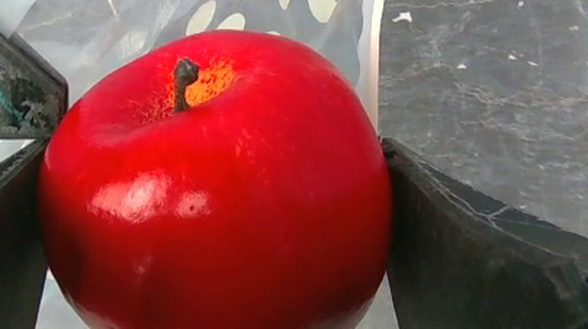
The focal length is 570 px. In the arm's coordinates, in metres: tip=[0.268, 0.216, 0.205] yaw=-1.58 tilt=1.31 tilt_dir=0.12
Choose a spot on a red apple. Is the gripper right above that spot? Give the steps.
Red apple: at (215, 210)
Spot straight below the gripper: (216, 145)
Error right in the picture: about 0.020 m
Error up in the picture: about -0.026 m
Picture right, in the arm's axes = (cos(yaw), sin(yaw)) = (cos(-1.58), sin(-1.58)) = (-0.009, -1.000)
Picture up, in the arm's axes = (-sin(yaw), cos(yaw)) = (1.000, -0.009)
Move = error right * picture right + error up * picture up = 0.020 * (-0.009, -1.000) + (-0.026) * (1.000, -0.009) = (-0.026, -0.020) m
Target = tip + move = (0.268, 0.216) + (-0.026, -0.020) = (0.242, 0.196) m
Length of the move = sqrt((-0.026)^2 + (-0.020)^2) = 0.033 m
Lined up (within 0.02 m)? 0.033 >= 0.02, so no
